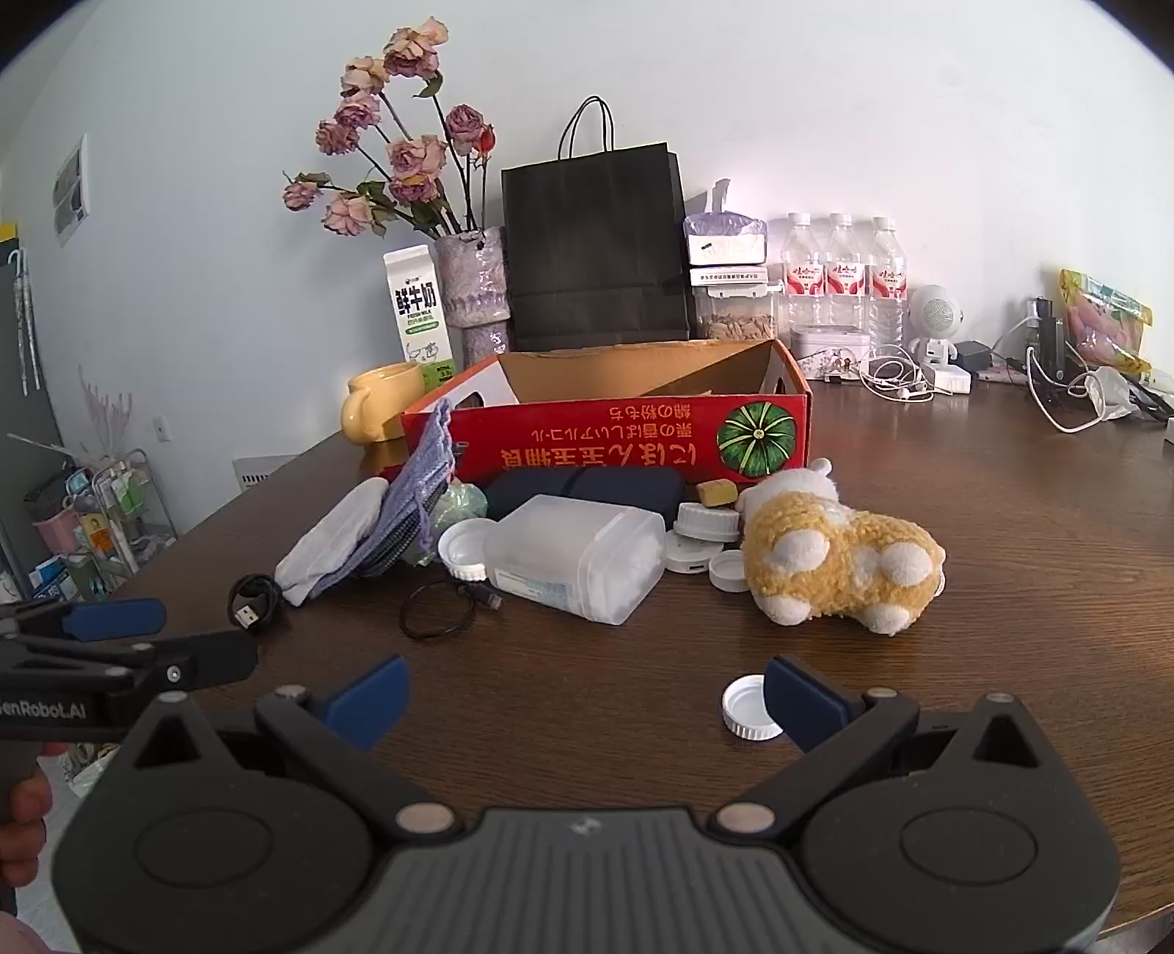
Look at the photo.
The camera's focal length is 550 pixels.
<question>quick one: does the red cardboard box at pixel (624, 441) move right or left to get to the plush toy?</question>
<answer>Right</answer>
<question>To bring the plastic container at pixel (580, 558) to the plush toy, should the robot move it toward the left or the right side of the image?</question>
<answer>Right</answer>
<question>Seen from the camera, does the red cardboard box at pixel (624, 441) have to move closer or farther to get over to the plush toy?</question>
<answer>Closer</answer>
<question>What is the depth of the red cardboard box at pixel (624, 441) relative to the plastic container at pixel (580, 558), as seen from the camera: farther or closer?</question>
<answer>Farther</answer>
